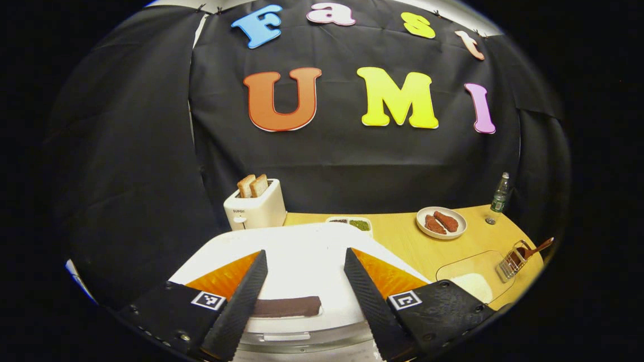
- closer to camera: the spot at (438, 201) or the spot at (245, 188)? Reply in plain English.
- I'd say the spot at (245, 188).
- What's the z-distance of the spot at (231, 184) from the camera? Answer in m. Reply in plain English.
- The camera is 0.75 m from the spot at (231, 184).
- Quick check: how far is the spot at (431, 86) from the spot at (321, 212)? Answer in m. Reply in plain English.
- Around 0.83 m.
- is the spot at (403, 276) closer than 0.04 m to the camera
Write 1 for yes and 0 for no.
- 0
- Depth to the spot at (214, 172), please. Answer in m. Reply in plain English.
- I'd estimate 0.72 m.
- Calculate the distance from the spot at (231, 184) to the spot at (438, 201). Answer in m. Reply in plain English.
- Close to 0.99 m.
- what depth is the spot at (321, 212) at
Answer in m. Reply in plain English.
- Somewhere near 0.78 m.
